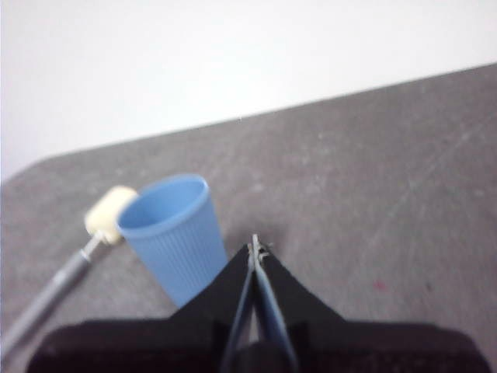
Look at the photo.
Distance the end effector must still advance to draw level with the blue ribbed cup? Roughly 12.1 centimetres.
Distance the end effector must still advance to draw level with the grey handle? Roughly 25.1 centimetres.
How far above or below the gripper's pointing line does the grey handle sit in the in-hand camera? Down: 17.3 centimetres.
